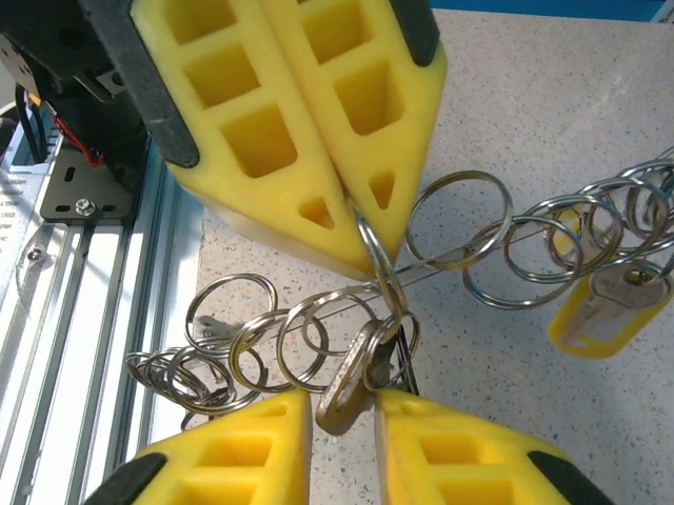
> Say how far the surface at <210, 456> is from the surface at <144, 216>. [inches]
About 12.4 in, straight-line.
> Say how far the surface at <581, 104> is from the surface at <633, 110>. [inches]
About 2.5 in, straight-line.
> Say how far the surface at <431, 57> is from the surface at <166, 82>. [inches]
About 1.8 in, straight-line.
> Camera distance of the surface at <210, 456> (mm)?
Estimated at 67 mm.
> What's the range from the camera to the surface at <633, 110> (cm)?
About 48.1 cm from the camera.
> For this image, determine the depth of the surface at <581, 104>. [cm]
47.6 cm, roughly.
